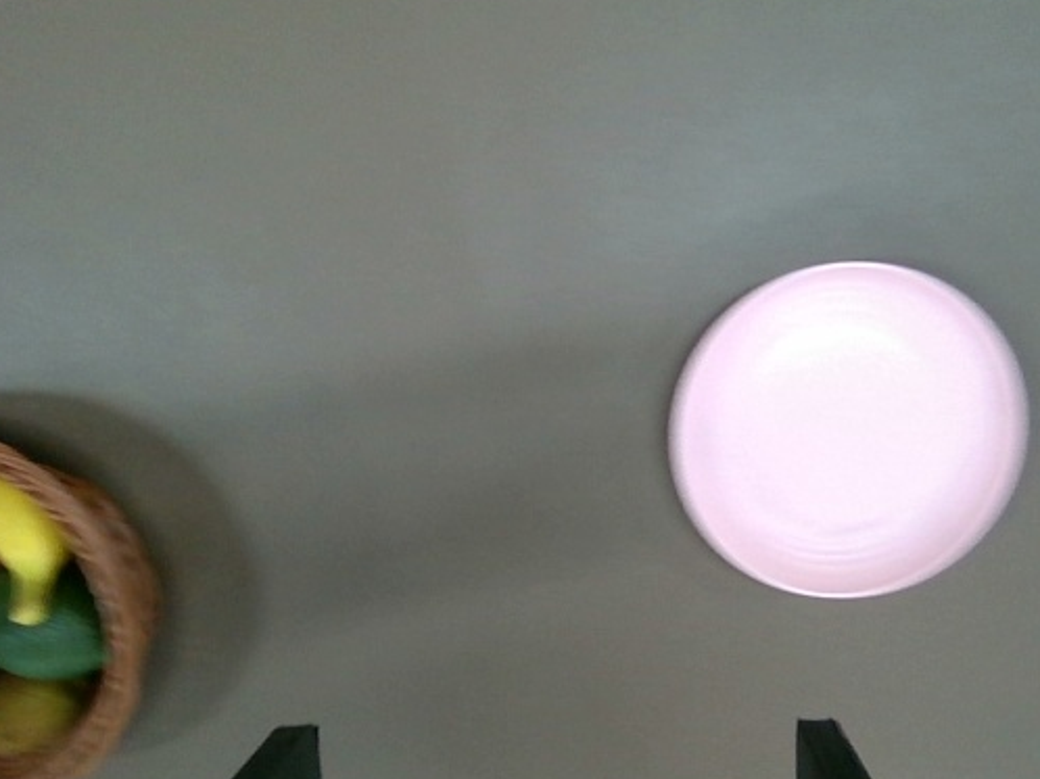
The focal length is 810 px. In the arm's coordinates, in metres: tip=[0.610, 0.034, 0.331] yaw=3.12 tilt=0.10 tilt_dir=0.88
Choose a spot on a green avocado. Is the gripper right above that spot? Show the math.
Green avocado: at (61, 646)
Spot straight below the gripper: (622, 431)
Error right in the picture ~ -0.316 m
Error up in the picture ~ -0.108 m
Picture right, in the arm's axes = (cos(yaw), sin(yaw)) = (cos(3.12), sin(3.12)) = (-1.000, 0.022)
Picture up, in the arm's axes = (-sin(yaw), cos(yaw)) = (-0.022, -1.000)
Move = error right * picture right + error up * picture up = -0.316 * (-1.000, 0.022) + (-0.108) * (-0.022, -1.000) = (0.318, 0.101) m
New position = tip + move = (0.610, 0.034) + (0.318, 0.101) = (0.928, 0.135) m
Length of the move = sqrt(0.318**2 + 0.101**2) = 0.334 m
Lined up (within 0.02 m)? 0.334 >= 0.02, so no
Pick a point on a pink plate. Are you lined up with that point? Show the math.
Pink plate: at (846, 435)
Spot straight below the gripper: (622, 431)
Error right in the picture ~ 0.133 m
Error up in the picture ~ -0.002 m
Picture right, in the arm's axes = (cos(yaw), sin(yaw)) = (cos(3.12), sin(3.12)) = (-1.000, 0.022)
Picture up, in the arm's axes = (-sin(yaw), cos(yaw)) = (-0.022, -1.000)
Move = error right * picture right + error up * picture up = 0.133 * (-1.000, 0.022) + (-0.002) * (-0.022, -1.000) = (-0.133, 0.005) m
New position = tip + move = (0.610, 0.034) + (-0.133, 0.005) = (0.477, 0.039) m
Length of the move = sqrt((-0.133)**2 + 0.005**2) = 0.133 m
Lined up (within 0.02 m)? 0.133 >= 0.02, so no
